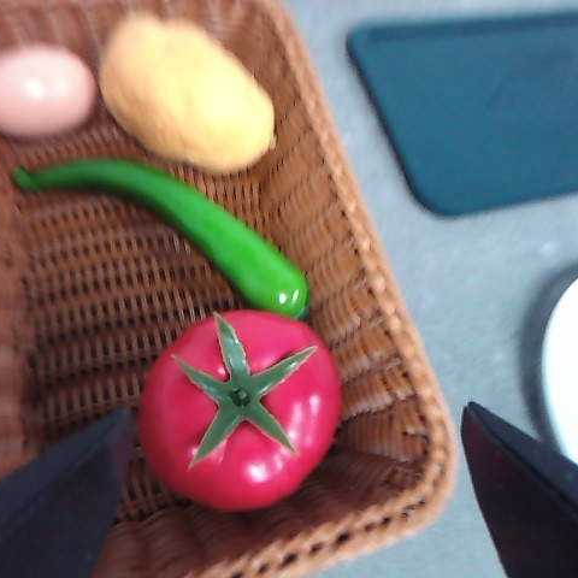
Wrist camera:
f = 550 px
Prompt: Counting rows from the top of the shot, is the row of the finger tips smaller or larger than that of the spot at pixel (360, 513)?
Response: The row number is smaller for the finger tips.

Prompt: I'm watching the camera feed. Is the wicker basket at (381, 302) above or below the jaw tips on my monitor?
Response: In the picture, the wicker basket at (381, 302) is above the jaw tips.

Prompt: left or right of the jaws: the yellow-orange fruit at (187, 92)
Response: Left, I think.

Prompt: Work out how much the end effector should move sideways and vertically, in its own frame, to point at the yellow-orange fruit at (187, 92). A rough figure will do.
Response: The gripper should go 0.06 meters left and 0.07 meters up.

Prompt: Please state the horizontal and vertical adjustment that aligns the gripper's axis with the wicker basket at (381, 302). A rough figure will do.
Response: The alignment correction needed for the wicker basket at (381, 302) in the gripper frame is 0.04 meters right and 0.02 meters down.

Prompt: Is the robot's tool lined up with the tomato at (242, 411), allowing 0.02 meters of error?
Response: nope

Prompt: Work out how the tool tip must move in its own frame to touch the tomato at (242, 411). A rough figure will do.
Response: In the end effector's own frame, reaching the tomato at (242, 411) takes a move of 0.02 meters left, 0.04 meters down and 0.06 meters forward.

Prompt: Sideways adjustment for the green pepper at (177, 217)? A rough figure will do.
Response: I'd say 0.06 meters left.

